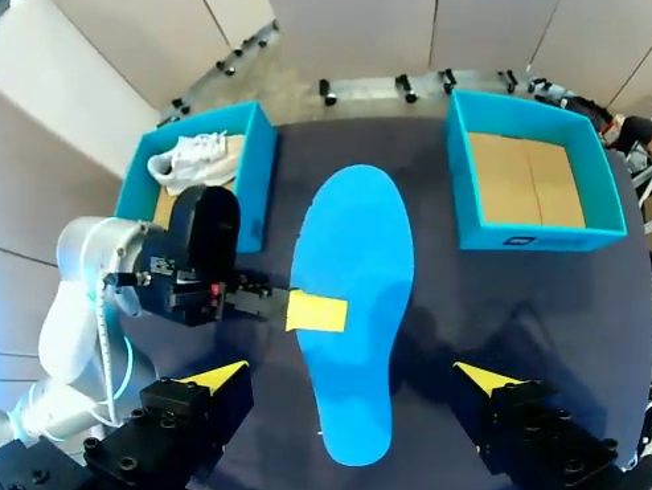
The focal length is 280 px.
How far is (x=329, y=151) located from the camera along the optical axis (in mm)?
623

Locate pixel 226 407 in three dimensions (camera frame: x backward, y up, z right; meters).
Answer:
(-0.081, -0.055, -0.036)

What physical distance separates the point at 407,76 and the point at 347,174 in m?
1.696

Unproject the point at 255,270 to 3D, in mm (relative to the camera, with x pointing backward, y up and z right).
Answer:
(-579, -53, -149)

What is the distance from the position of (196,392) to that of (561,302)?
65.5cm

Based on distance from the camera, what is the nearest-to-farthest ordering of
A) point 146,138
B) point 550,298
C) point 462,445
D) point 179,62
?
1. point 462,445
2. point 550,298
3. point 146,138
4. point 179,62

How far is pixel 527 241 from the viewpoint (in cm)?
41.9

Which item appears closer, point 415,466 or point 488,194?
point 415,466

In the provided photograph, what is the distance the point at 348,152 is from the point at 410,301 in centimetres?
35.3

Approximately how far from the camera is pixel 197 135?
2.005 ft

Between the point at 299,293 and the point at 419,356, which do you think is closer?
the point at 299,293

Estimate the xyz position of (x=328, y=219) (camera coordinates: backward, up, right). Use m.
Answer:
(-0.203, 0.019, 0.002)

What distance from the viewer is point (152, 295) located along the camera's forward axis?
19.2 centimetres

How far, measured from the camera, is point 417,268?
0.516 m

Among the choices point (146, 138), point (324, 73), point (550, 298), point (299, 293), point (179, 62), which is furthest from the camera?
point (179, 62)

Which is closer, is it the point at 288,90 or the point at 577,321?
the point at 577,321

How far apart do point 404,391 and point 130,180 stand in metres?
0.802

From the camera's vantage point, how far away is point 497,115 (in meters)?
0.488

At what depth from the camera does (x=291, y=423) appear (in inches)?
18.84

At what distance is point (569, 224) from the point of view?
462mm

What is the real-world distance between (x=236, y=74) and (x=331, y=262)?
2395 millimetres

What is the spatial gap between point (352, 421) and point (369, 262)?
0.132 metres

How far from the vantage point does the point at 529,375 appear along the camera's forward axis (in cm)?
40.8
